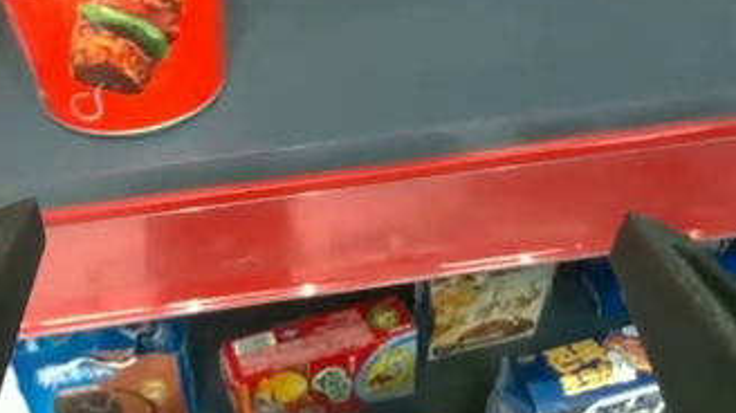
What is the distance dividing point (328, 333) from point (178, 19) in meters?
0.353

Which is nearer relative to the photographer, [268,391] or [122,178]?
[122,178]

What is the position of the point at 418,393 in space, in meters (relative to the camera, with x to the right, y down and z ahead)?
(0.040, 0.153, 0.595)

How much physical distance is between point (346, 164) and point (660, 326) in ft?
0.413

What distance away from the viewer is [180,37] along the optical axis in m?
0.216

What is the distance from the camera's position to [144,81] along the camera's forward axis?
0.217 meters

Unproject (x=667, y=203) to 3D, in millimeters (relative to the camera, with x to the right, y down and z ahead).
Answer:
(95, 0, 251)

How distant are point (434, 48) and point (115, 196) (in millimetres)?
122

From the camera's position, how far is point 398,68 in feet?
0.837

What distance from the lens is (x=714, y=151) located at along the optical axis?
24.9 centimetres

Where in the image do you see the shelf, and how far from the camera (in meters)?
[449, 140], 0.233 meters

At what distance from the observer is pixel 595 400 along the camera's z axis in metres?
0.455

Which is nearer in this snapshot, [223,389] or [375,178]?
[375,178]

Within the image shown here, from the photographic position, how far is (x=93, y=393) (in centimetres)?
52.1

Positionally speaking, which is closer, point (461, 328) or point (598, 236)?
point (598, 236)

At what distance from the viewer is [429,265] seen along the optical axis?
239 millimetres

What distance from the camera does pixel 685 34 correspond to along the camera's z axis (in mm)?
276
